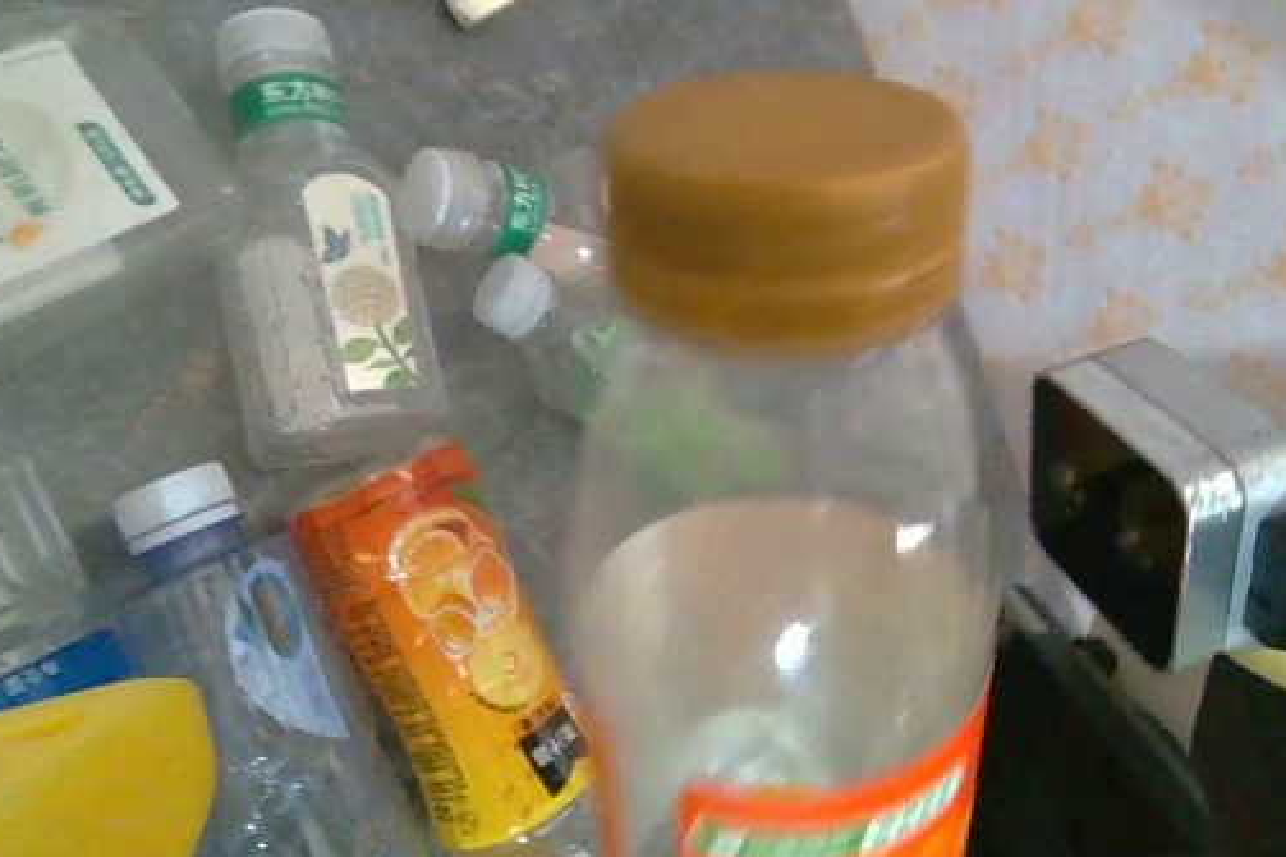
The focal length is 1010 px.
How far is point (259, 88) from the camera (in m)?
0.35
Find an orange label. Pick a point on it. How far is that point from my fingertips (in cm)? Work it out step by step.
Where the fingertips would meet: at (698, 702), depth ≈ 9.4 cm
Orange label: at (405, 556), depth ≈ 31.6 cm
Forward = object depth − fingertip depth = 31.6 − 9.4 = 22.2 cm
Right of the fingertips ≈ -8.9 cm
Down from the fingertips ≈ 3.7 cm
Distance = √(forward² + right² + down²) = √(22.2² + (-8.9)² + 3.7²) = 24.2 cm
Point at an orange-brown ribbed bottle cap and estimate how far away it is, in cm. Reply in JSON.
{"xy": [786, 218], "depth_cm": 9.8}
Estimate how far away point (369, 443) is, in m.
0.33
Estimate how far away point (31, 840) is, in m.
0.07
